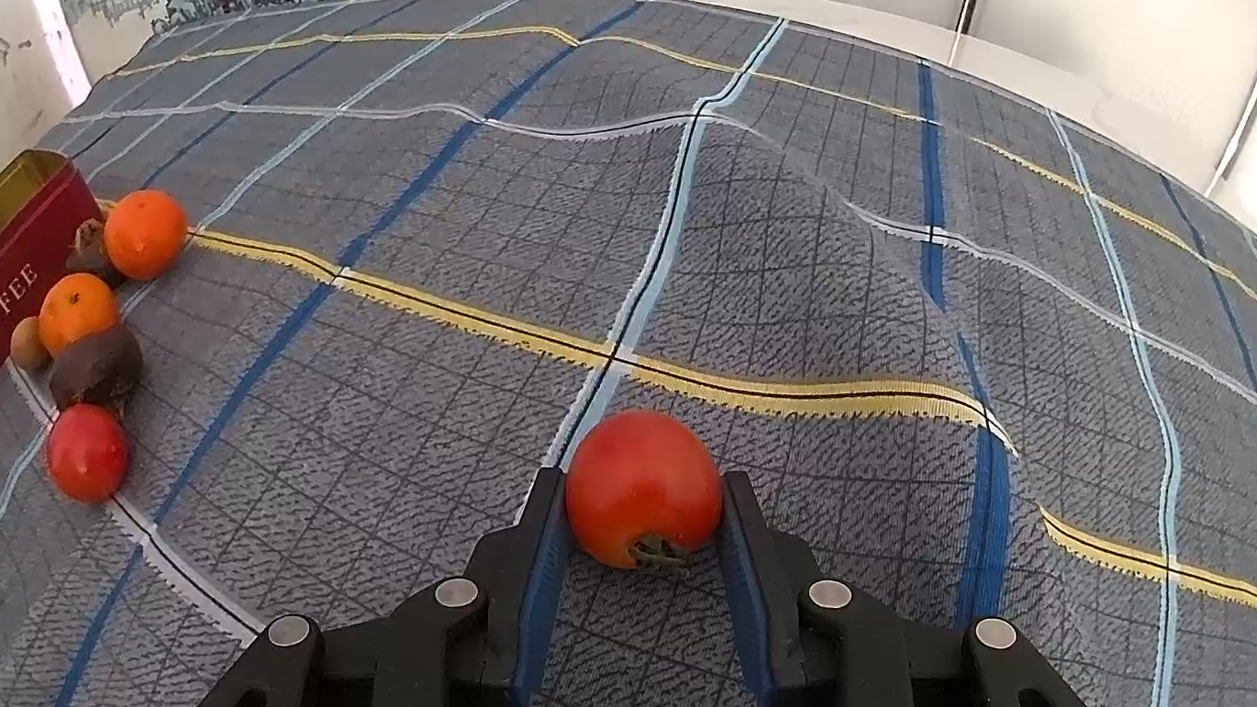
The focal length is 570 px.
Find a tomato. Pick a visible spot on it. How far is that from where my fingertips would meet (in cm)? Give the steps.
Where the fingertips would meet: at (644, 494), depth ≈ 12.9 cm
Tomato: at (642, 486), depth ≈ 10.3 cm
Ahead = object depth - fingertip depth = 10.3 - 12.9 = -2.6 cm
Right of the fingertips ≈ 0.0 cm
Down from the fingertips ≈ -0.9 cm
Distance = √(ahead² + right² + down²) = √((-2.6)² + 0.0² + (-0.9)²) = 2.8 cm
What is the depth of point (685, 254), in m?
0.183
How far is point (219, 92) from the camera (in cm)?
31.2
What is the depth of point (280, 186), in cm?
21.7
